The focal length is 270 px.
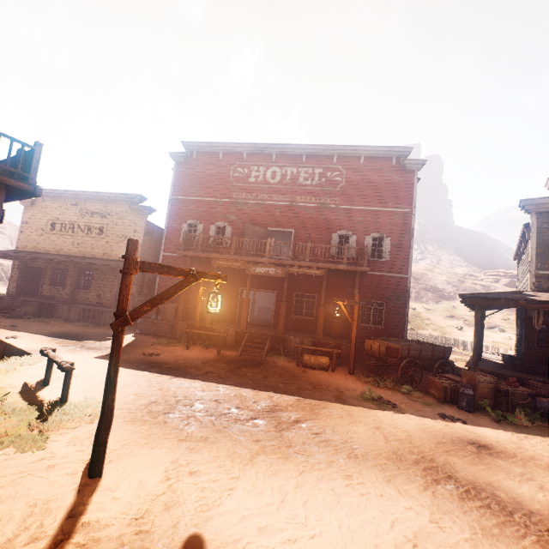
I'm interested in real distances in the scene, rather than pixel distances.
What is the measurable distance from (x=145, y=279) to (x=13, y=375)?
12822 millimetres

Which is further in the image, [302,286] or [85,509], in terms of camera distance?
[302,286]

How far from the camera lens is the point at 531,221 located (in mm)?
11656

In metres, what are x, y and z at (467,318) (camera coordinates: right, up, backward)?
(26.24, -6.02, -37.41)

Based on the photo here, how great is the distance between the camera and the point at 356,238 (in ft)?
55.4

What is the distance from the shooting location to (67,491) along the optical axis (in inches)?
137

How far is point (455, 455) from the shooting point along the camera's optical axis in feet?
18.5

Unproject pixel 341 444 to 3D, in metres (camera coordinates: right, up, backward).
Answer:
(1.36, -3.43, -5.54)

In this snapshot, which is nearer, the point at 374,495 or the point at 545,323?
the point at 374,495

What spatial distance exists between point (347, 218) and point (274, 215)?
15.3 ft

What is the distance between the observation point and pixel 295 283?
17.2 m

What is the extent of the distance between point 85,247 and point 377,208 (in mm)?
20090

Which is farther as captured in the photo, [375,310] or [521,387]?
[375,310]

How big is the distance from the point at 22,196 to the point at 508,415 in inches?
569

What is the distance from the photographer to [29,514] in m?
3.13

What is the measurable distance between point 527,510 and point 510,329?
125ft

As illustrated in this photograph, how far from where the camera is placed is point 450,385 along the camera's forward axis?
9.07 metres

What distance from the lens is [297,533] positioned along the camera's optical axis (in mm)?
3246

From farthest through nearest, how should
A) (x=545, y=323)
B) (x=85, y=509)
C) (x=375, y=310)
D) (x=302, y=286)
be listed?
(x=375, y=310) > (x=302, y=286) > (x=545, y=323) > (x=85, y=509)

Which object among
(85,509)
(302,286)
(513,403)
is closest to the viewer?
(85,509)

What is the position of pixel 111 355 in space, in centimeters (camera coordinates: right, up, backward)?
(-236, -117, -398)

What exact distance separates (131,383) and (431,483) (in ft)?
23.8

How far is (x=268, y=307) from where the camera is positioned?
88.3ft
